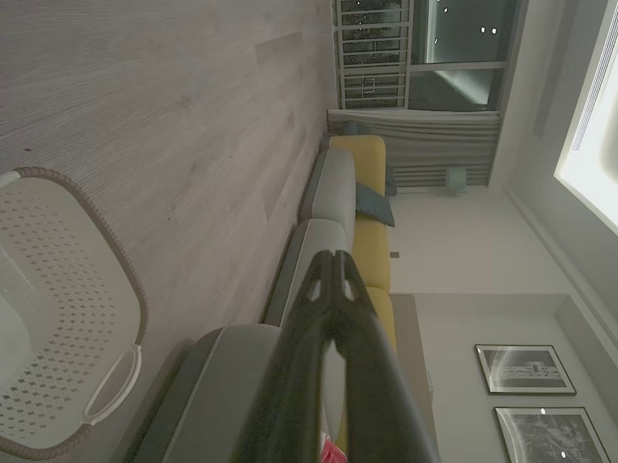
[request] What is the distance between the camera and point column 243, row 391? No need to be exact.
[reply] 2 ft
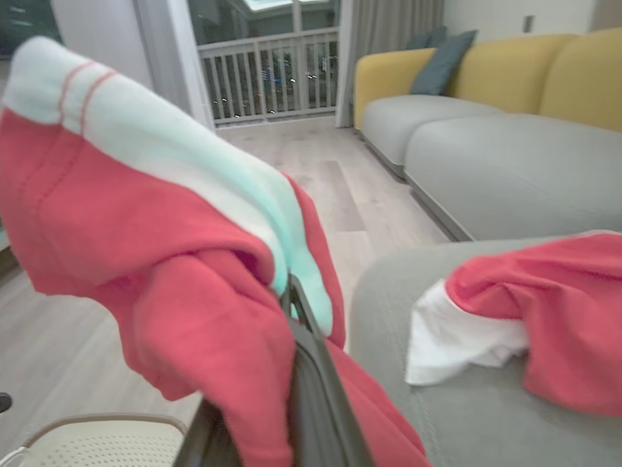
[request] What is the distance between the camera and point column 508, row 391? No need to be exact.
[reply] 1 ft
